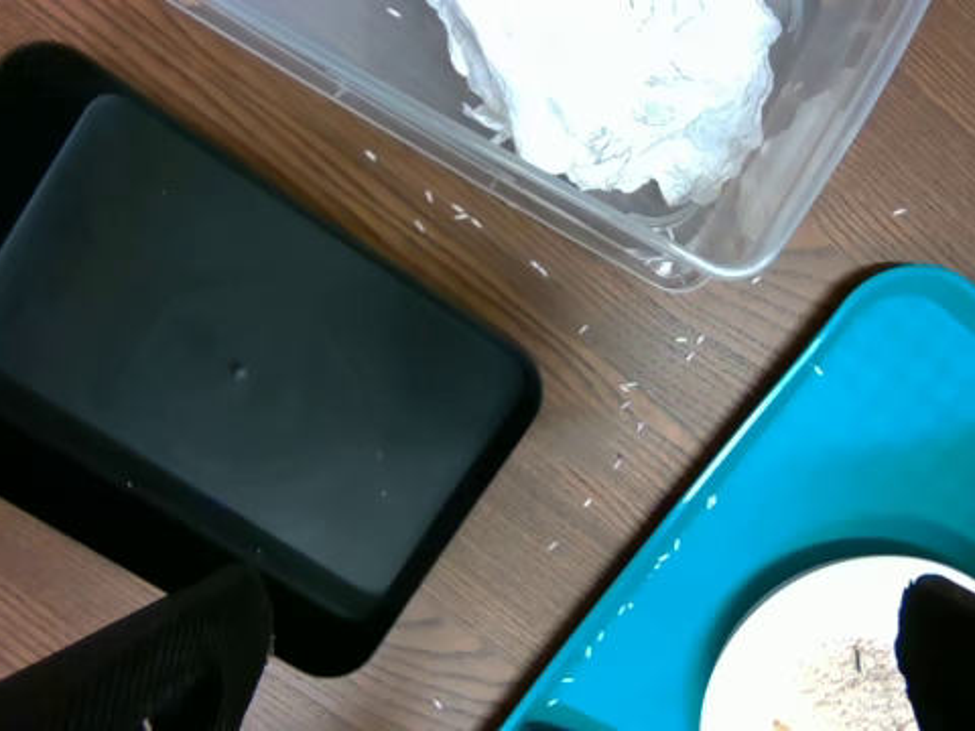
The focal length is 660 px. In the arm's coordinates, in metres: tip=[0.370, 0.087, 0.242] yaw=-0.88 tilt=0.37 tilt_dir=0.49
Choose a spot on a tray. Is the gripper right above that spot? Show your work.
Tray: pixel (931, 445)
Spot straight below the gripper: (547, 387)
Gap right in the image ≈ 0.206 m
Gap up in the image ≈ -0.032 m
Image right, in the arm's axes = (cos(yaw), sin(yaw)) = (cos(-0.88), sin(-0.88)) = (0.637, -0.771)
Image up, in the arm's axes = (-sin(yaw), cos(yaw)) = (0.771, 0.637)
Move = gap right × image right + gap up × image up = 0.206 × (0.637, -0.771) + (-0.032) × (0.771, 0.637) = (0.107, -0.179) m
New position = tip + move = (0.370, 0.087) + (0.107, -0.179) = (0.477, -0.092) m
Distance to move = √(0.107² + (-0.179)²) = 0.209 m
Lined up (within 0.02 m)? 0.209 ≥ 0.02, so no
